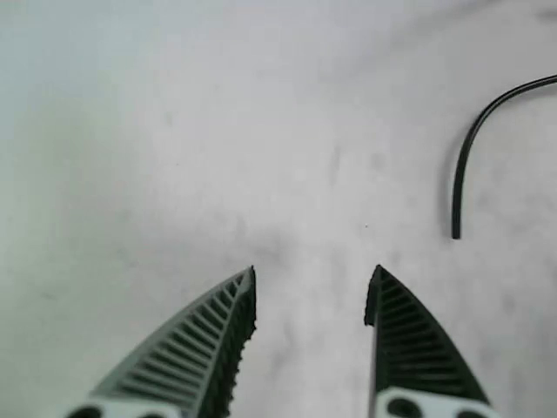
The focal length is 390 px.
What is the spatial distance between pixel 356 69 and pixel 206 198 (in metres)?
0.085

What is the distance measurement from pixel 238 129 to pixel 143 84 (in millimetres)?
49

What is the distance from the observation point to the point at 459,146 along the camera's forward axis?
6.34 inches

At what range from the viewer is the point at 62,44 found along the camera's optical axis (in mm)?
188

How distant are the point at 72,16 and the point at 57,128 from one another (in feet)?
0.182

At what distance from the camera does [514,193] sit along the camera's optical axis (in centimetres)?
15.6

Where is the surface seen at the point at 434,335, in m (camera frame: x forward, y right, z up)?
(0.095, 0.039, -0.031)

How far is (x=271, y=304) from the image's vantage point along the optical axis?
0.160 meters

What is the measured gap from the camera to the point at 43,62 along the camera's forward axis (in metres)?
0.188

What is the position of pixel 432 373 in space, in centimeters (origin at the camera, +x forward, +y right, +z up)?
(8.5, 3.5, -3.6)

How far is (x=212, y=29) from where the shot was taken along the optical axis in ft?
0.589

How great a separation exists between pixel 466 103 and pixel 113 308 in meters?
0.169

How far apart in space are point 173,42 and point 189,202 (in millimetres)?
74

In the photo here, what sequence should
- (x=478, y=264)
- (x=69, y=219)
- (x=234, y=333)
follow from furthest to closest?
(x=69, y=219) > (x=478, y=264) > (x=234, y=333)

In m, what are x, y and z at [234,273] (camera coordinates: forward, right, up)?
(0.163, -0.015, -0.028)

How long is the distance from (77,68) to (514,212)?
0.652ft

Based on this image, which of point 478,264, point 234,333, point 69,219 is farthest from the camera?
point 69,219

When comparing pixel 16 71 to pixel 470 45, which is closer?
pixel 470 45

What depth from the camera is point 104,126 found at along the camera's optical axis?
0.179m

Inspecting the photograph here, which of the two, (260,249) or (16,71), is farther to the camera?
(16,71)

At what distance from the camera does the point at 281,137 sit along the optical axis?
16.9 centimetres

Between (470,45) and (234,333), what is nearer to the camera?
(234,333)

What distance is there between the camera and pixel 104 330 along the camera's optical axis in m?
0.166
